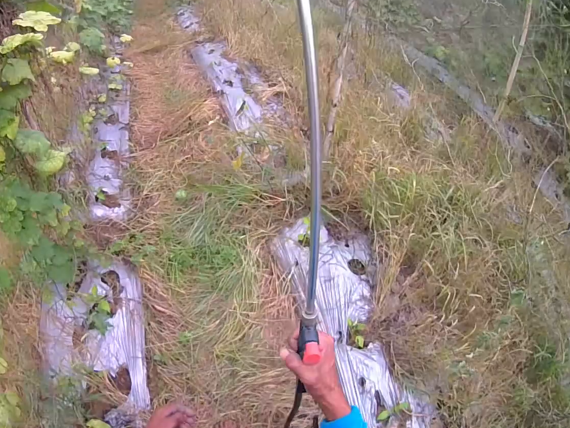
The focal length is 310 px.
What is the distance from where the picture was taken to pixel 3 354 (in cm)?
55.7

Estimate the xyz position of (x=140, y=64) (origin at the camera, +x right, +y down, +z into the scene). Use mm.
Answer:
(-1581, -1766, 3066)

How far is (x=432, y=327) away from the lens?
3.649 feet

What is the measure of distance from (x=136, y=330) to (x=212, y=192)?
0.90m

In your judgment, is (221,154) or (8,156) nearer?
(8,156)

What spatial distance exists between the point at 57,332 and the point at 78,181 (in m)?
0.88

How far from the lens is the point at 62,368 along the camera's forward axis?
804 mm

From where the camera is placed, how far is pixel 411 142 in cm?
201.5

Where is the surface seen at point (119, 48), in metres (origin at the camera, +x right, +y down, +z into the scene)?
(-2.090, -2.288, 3.381)

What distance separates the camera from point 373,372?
49.86 inches

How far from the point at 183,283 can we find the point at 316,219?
1.39 meters

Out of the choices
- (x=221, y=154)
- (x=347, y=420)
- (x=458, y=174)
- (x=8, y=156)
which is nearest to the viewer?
(x=347, y=420)

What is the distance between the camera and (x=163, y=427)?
480 mm

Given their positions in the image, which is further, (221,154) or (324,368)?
(221,154)

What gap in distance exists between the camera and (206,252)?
1633 mm

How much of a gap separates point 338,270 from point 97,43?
105.32 inches

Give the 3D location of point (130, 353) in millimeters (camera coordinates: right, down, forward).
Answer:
(-680, 653, 1212)

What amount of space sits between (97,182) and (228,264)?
1.02 metres

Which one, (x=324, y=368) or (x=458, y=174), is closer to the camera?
(x=324, y=368)

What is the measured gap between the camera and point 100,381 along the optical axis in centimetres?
96.0

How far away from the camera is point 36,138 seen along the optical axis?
80.1 centimetres

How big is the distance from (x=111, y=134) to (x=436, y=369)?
2678mm

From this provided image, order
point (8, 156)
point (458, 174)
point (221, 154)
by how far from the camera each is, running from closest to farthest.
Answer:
point (8, 156) → point (458, 174) → point (221, 154)
